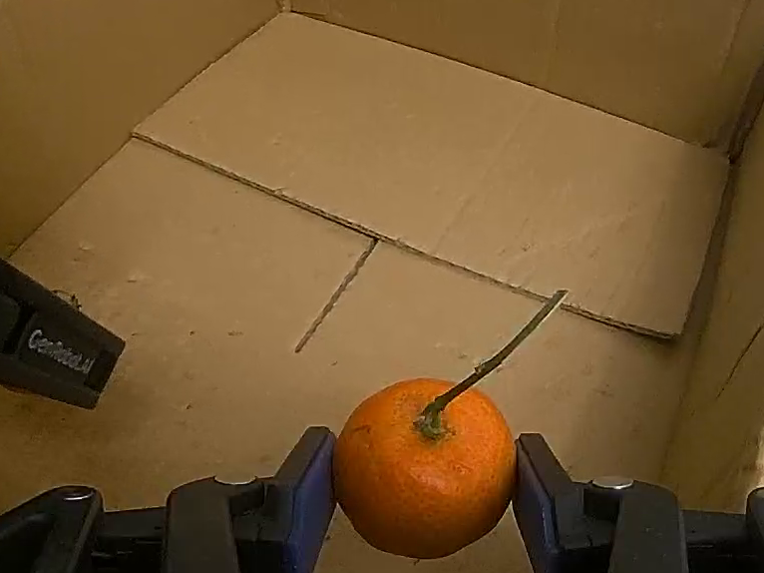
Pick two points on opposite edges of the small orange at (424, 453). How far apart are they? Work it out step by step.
Real span ~ 3.3 cm
Endpoints: (424, 378), (424, 558)
Apparent span = 558 - 378 = 180 px
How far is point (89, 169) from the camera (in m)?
0.312
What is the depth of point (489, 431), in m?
0.132
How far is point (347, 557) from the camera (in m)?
0.211
